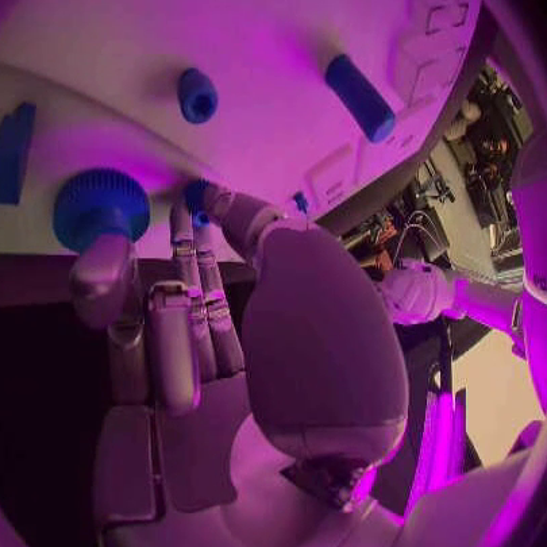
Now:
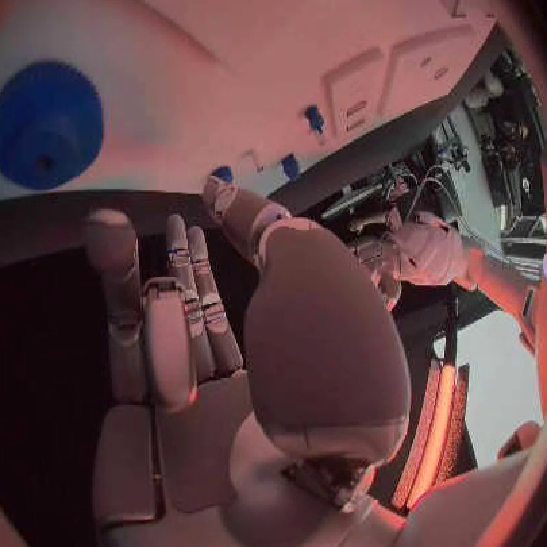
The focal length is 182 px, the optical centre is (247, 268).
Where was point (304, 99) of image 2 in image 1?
[291, 190]
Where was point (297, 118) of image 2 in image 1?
[287, 201]
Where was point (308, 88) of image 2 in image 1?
[294, 183]
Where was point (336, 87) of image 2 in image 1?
[316, 178]
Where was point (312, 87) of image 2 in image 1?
[297, 179]
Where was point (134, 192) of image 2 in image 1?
[153, 262]
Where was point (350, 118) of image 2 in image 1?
[330, 195]
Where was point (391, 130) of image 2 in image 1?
[369, 191]
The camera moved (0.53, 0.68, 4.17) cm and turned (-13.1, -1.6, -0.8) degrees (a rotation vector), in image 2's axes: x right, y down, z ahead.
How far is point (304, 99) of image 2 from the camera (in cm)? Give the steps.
Same point in image 1: (291, 190)
Lens distortion: too large to triangulate
Depth ≈ 12.5 cm
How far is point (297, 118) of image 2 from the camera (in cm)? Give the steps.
Same point in image 1: (287, 201)
Lens distortion: too large to triangulate
Depth ≈ 14.8 cm
